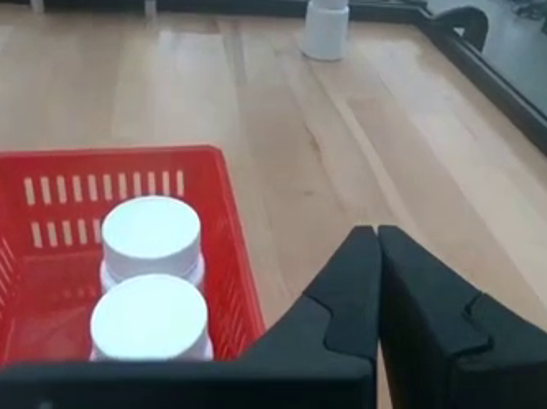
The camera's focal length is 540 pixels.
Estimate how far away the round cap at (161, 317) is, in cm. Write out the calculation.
True span ≈ 3.4 cm
Edges: (92, 317), (207, 317)
Span in pixels = 207 - 92 = 115 px
Distance = focal length × true span / span in pixels = 540 × 3.4 / 115 = 16.0 cm
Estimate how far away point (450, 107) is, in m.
0.48
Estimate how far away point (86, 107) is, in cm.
39.0
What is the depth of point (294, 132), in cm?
40.6
